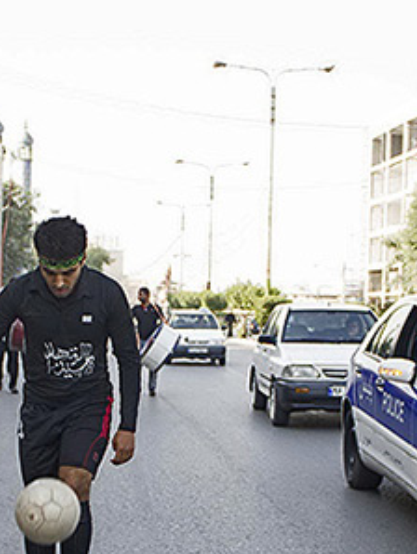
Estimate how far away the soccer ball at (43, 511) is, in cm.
410.9
